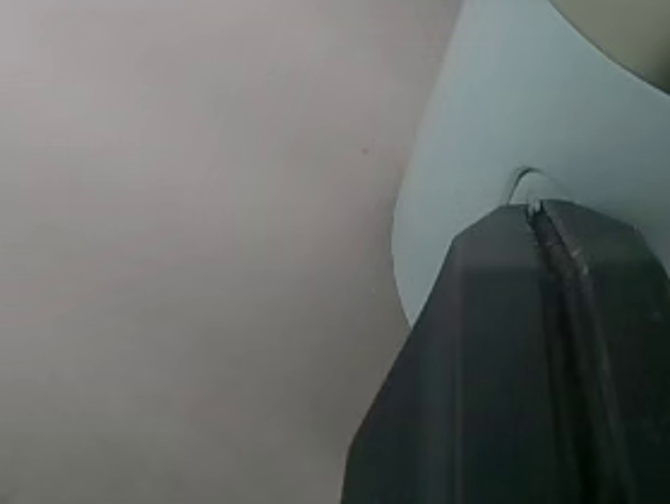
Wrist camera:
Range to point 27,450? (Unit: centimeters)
Around 12.3 centimeters.
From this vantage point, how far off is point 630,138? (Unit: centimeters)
Point 630,138 sits about 8.9 centimeters away.
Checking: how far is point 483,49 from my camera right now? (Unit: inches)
Maybe 4.2 inches.
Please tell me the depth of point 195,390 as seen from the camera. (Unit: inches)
Maybe 5.0 inches.
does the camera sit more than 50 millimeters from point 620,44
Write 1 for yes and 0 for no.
1
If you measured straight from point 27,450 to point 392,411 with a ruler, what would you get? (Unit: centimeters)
That's roughly 7.0 centimeters.
